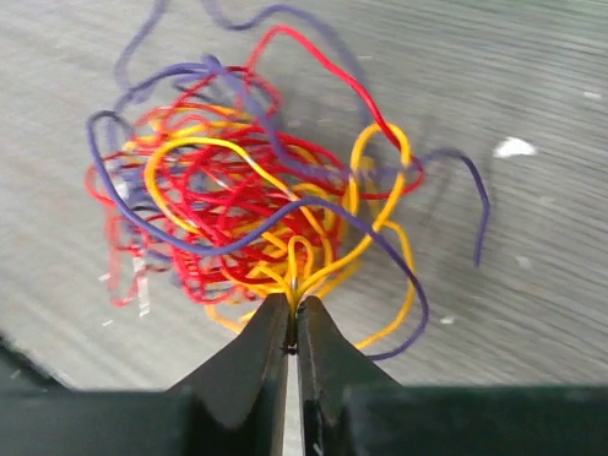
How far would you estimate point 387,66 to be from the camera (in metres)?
0.193

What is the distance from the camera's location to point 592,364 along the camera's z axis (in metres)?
0.168

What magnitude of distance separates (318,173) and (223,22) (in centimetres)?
8.5

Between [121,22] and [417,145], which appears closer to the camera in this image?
[417,145]

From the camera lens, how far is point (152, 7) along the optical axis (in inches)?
9.45

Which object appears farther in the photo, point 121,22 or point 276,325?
point 121,22

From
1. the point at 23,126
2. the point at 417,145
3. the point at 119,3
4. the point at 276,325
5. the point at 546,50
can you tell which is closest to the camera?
the point at 276,325

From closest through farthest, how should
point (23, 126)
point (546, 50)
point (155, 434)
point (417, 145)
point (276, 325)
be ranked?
point (155, 434)
point (276, 325)
point (546, 50)
point (417, 145)
point (23, 126)

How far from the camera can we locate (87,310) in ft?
0.894

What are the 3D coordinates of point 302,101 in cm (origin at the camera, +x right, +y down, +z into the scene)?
(-0.1, -5.0, 20.9)

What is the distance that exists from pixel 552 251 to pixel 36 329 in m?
0.264

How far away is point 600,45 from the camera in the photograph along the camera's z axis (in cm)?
16.2

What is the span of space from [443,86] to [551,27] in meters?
0.037

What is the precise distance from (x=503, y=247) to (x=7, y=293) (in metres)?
0.269

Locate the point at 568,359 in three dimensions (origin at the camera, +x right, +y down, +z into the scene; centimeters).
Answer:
(8.6, 4.3, 17.1)

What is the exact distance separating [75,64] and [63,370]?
6.35 inches

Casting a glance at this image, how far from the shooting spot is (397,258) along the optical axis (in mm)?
188

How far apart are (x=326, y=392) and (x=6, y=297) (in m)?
0.284

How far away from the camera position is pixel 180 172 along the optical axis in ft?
0.602

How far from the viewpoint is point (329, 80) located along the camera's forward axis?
0.203 metres

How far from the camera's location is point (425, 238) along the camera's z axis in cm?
19.0

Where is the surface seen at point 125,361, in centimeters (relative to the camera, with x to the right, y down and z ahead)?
(-8.9, 6.6, 26.2)

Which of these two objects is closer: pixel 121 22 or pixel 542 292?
pixel 542 292
